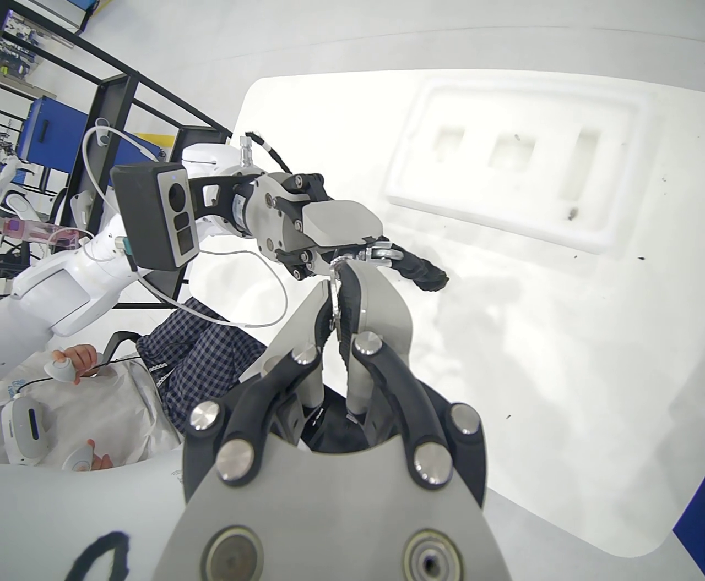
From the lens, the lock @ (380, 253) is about 174 millimeters away.
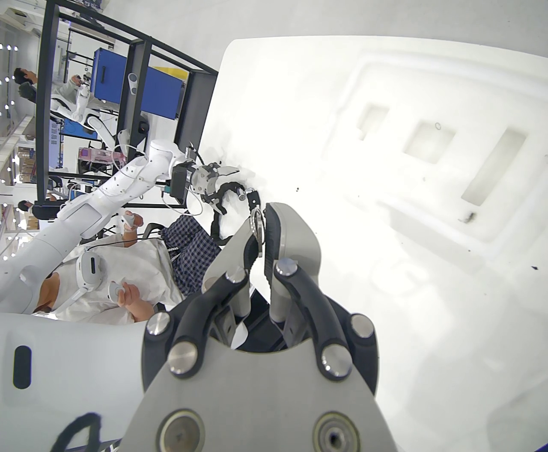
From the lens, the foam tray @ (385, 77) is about 295 millimeters away.
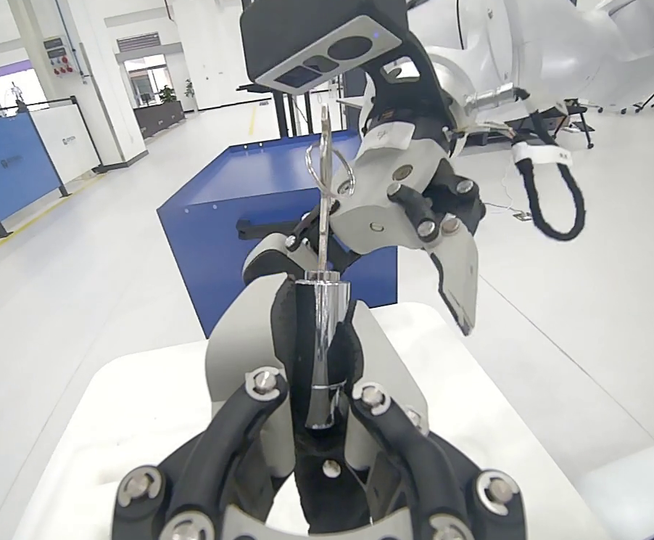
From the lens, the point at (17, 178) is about 3857 millimeters away.
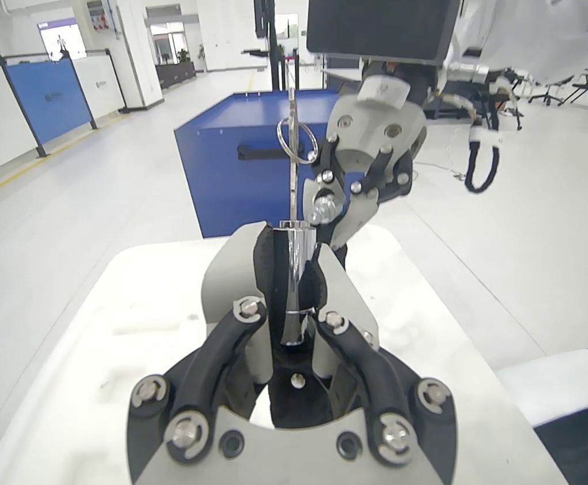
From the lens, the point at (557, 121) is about 3924 millimeters away.
